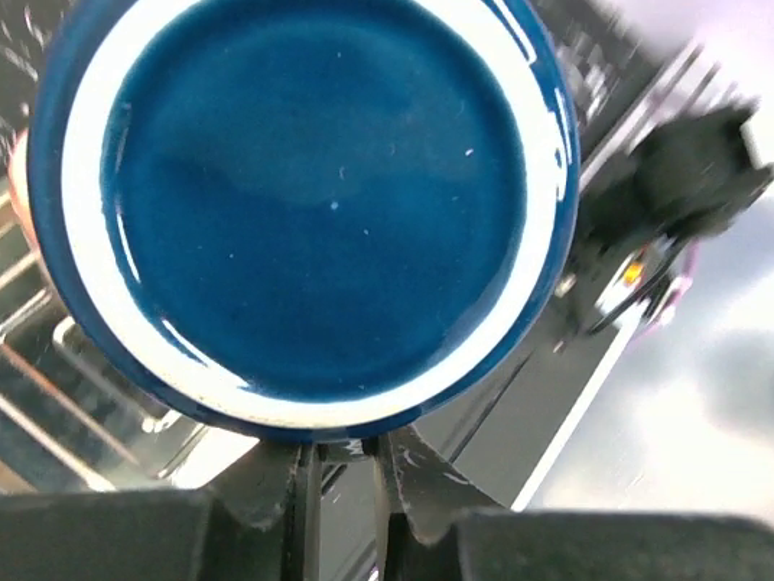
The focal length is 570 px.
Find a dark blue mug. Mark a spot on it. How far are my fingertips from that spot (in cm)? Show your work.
Where the fingertips would meet: at (353, 402), depth ≈ 14.9 cm
Dark blue mug: at (302, 182), depth ≈ 8.9 cm
Forward = object depth − fingertip depth = 8.9 − 14.9 = -6.0 cm
Right of the fingertips ≈ -0.7 cm
Down from the fingertips ≈ -4.3 cm
Straight-line distance = √(forward² + right² + down²) = √((-6.0)² + (-0.7)² + (-4.3)²) = 7.4 cm
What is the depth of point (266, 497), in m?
0.08
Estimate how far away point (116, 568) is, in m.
0.03
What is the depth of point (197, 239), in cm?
8.9
